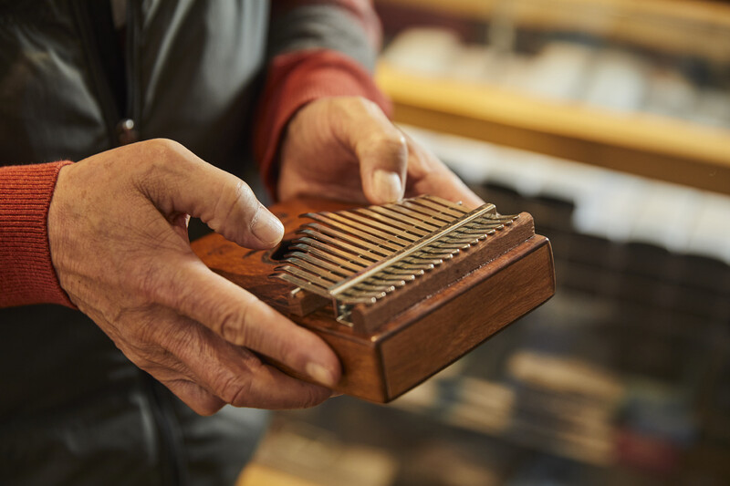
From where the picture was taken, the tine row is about 48.1 cm away.
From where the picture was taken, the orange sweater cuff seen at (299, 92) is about 59.4 cm away.
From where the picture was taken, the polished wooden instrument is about 44.8 cm away.
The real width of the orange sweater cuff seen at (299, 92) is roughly 7.3 cm.
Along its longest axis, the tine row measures 10.9 cm.
